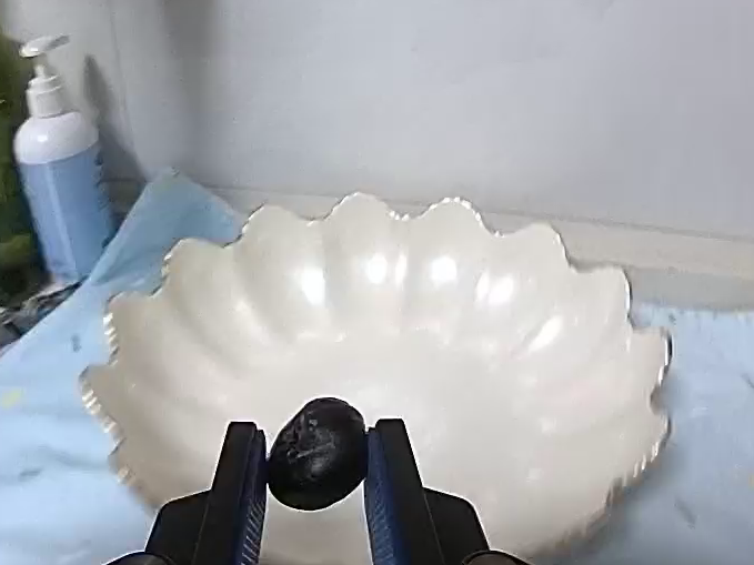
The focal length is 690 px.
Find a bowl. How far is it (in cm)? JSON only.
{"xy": [382, 301], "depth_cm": 43.2}
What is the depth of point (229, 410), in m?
0.37
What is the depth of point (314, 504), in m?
0.12
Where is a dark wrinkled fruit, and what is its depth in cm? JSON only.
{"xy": [319, 452], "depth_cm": 11.7}
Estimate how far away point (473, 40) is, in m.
0.39
